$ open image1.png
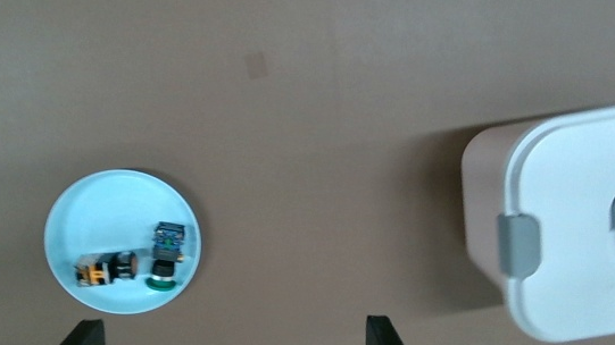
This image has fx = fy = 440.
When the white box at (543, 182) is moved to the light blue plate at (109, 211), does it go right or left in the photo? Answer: Left
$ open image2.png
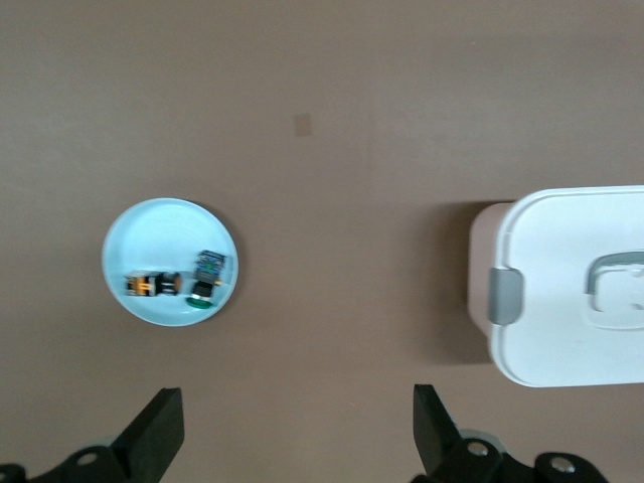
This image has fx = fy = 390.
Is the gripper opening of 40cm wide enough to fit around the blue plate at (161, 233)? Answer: Yes
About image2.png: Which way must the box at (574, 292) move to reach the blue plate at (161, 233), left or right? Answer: Left
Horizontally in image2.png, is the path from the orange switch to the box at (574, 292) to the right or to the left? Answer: Right
